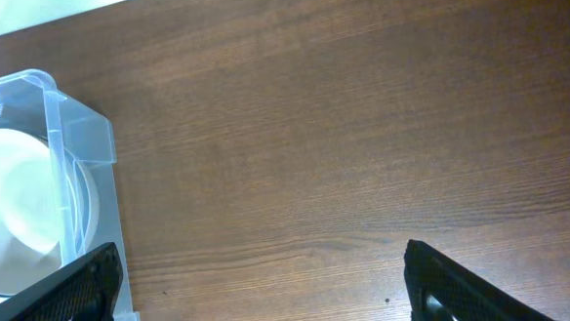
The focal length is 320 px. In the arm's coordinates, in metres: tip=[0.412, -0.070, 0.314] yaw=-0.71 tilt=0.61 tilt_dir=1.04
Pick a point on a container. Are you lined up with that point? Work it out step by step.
Container: at (17, 101)
Going straight down, the gripper lands at: (288, 212)
Gap right in the picture ≈ -0.321 m
Gap up in the picture ≈ 0.131 m
Picture right, in the arm's axes = (cos(yaw), sin(yaw)) = (cos(-0.71), sin(-0.71)) = (0.758, -0.652)
Picture up, in the arm's axes = (-sin(yaw), cos(yaw)) = (0.652, 0.758)
Move = gap right × picture right + gap up × picture up = -0.321 × (0.758, -0.652) + 0.131 × (0.652, 0.758) = (-0.158, 0.309) m
Goal = tip + move = (0.412, -0.070) + (-0.158, 0.309) = (0.254, 0.239) m
Length of the move = √((-0.158)² + 0.309²) = 0.347 m
Lined up (within 0.02 m)? 0.347 ≥ 0.02, so no
